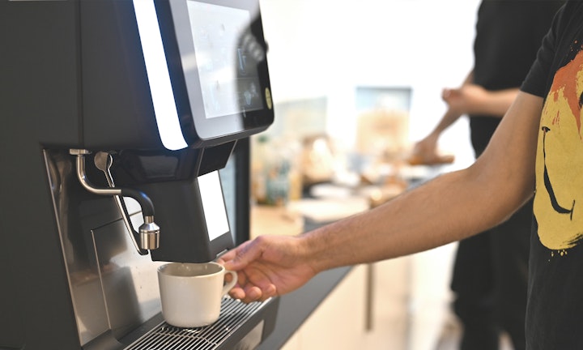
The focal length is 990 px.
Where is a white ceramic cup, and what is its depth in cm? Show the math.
Position in the image: (193, 292)
Edges: (162, 305), (236, 275)
Span in pixels = √((236 - 162)² + (305 - 275)²) = 80 px
Physical span ≈ 11.0 cm
Distance from the camera = focal length · physical span / span in pixels = 990 · 11.0 / 80 = 136.1 cm
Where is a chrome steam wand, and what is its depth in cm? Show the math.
Position in the image: (117, 194)
Edges: (78, 149), (159, 245)
Span in pixels = √((159 - 78)² + (245 - 149)²) = 126 px
Physical span ≈ 15.7 cm
Distance from the camera = focal length · physical span / span in pixels = 990 · 15.7 / 126 = 123.4 cm
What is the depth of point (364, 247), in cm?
151.3
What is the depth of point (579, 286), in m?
1.220
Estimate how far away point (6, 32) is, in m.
1.206
